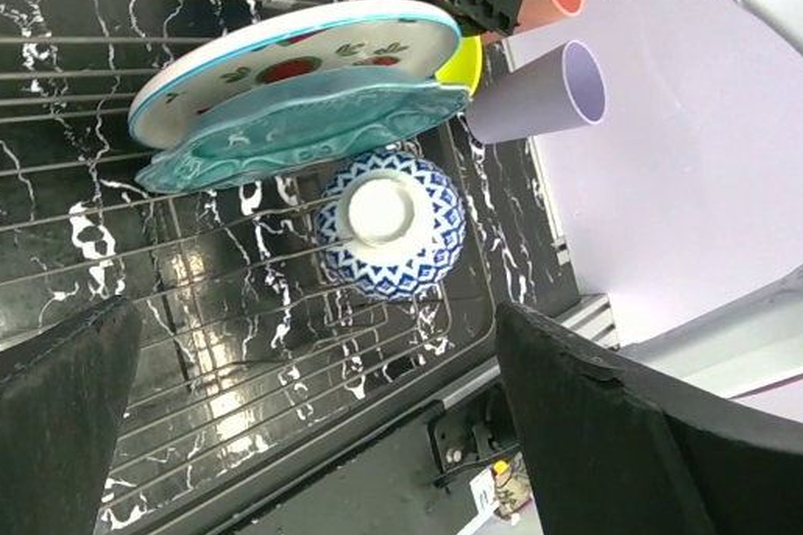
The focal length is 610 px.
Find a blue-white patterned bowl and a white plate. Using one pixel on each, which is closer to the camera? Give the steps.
Blue-white patterned bowl: at (390, 234), depth ≈ 41.7 cm
White plate: at (410, 35), depth ≈ 36.0 cm
Compare the depths: 36.0 < 41.7
Closer: white plate
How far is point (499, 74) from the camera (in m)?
0.746
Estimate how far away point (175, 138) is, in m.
0.395
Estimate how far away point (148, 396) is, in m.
0.374
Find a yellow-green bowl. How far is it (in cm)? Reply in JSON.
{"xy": [462, 69], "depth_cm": 61.1}
